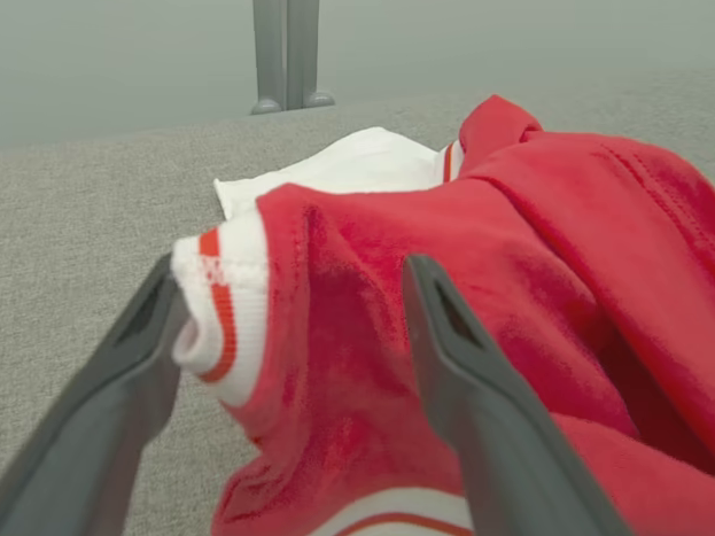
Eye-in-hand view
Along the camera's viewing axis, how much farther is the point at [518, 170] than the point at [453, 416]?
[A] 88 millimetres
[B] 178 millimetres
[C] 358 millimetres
A

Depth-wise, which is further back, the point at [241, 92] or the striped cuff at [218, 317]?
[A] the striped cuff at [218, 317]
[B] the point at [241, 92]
B

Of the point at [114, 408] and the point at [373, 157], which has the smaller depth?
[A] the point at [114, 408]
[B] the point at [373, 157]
A

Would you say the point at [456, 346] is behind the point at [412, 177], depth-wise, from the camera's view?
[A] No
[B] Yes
A

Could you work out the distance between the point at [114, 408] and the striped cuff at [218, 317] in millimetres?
24 millimetres

